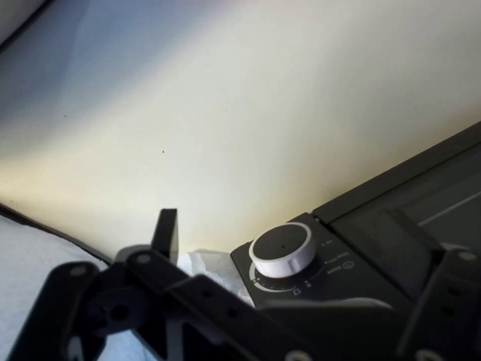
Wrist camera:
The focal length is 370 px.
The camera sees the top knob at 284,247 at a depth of 22.6 centimeters.
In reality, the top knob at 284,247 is 3.9 centimeters wide.
